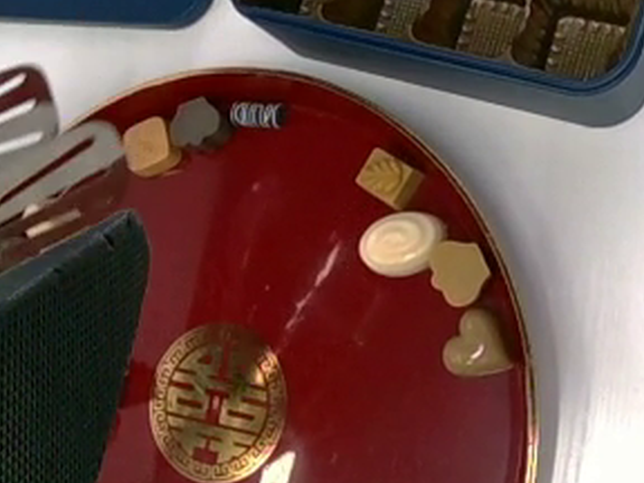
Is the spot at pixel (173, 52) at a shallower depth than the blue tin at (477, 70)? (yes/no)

no

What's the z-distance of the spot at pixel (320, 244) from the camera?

roughly 40.3 centimeters

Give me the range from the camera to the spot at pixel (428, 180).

roughly 38.1 centimeters

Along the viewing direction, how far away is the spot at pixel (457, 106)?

roughly 38.8 centimeters

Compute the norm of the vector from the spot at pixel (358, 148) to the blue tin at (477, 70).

roughly 8.4 centimeters

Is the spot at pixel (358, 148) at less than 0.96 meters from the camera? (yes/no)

yes

